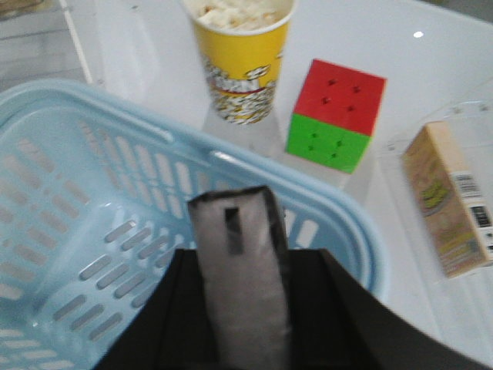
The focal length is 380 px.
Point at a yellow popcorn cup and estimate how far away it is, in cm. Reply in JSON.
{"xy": [240, 59], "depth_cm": 38.6}
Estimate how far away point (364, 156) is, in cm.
49.1
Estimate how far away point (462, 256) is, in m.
0.383
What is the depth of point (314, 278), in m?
0.102
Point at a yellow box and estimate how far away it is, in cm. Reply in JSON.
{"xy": [445, 189], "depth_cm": 39.3}
